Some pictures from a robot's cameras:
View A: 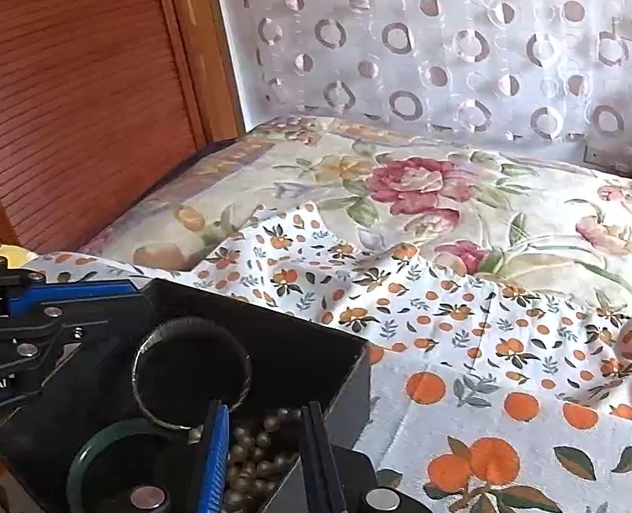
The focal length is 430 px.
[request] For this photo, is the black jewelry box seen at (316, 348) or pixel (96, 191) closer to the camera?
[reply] the black jewelry box seen at (316, 348)
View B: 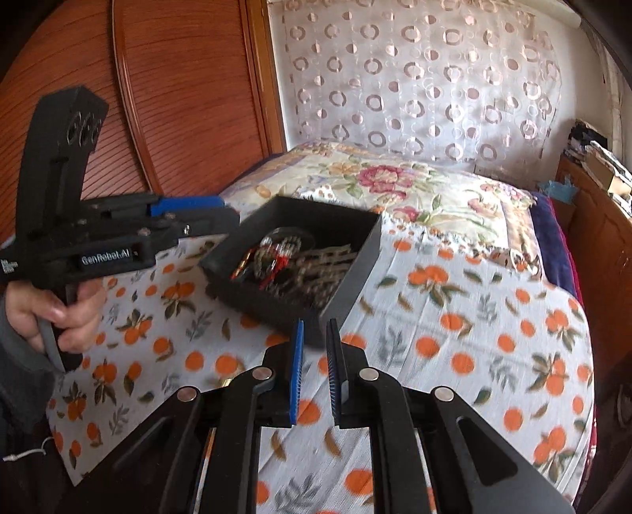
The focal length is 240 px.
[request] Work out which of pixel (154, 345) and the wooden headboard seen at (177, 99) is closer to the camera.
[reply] pixel (154, 345)
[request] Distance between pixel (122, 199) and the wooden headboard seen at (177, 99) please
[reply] approx. 93.4 centimetres
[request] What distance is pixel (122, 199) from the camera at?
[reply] approx. 13.9 centimetres
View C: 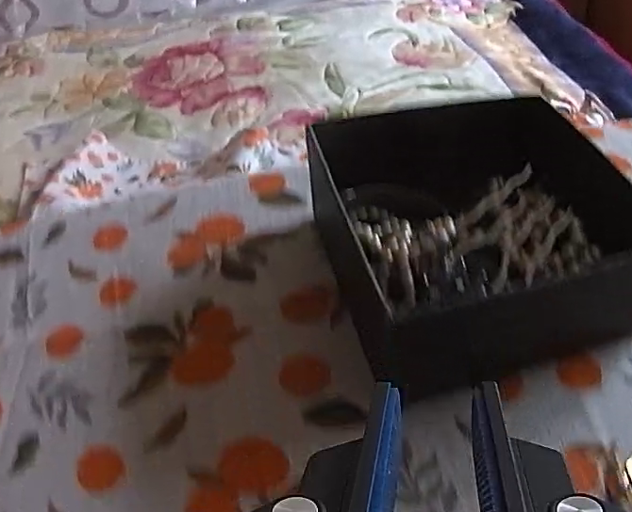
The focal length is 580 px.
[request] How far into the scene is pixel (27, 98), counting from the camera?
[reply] approx. 101.7 centimetres
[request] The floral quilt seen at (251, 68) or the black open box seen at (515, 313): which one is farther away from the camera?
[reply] the floral quilt
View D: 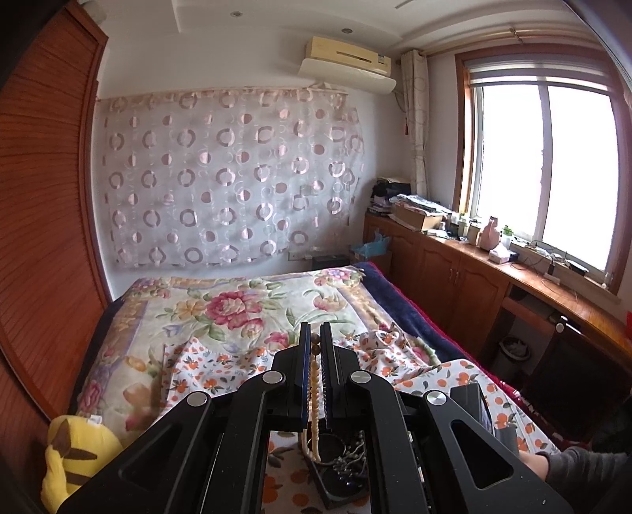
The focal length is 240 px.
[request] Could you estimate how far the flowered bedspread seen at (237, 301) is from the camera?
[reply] approx. 114.7 centimetres
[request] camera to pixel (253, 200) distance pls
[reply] approx. 189.4 centimetres
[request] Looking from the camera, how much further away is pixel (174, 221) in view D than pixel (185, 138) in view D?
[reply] approx. 22.4 centimetres
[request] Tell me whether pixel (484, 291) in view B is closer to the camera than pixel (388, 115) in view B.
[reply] yes
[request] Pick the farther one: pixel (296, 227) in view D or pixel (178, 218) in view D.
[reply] pixel (296, 227) in view D
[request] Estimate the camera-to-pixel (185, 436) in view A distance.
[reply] approx. 19.7 centimetres
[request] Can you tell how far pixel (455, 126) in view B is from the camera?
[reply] approx. 140.2 centimetres
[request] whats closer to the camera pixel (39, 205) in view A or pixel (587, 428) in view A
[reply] pixel (587, 428) in view A
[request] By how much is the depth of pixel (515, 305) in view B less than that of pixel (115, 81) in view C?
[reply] 88.7 centimetres
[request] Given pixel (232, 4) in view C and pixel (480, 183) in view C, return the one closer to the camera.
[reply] pixel (480, 183) in view C
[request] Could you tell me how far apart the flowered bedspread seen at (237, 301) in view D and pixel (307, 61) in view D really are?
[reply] approx. 179.9 centimetres
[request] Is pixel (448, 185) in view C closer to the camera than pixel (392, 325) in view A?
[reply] yes
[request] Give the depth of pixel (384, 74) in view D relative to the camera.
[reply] approx. 161.3 centimetres
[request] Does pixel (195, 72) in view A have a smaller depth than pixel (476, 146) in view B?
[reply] yes
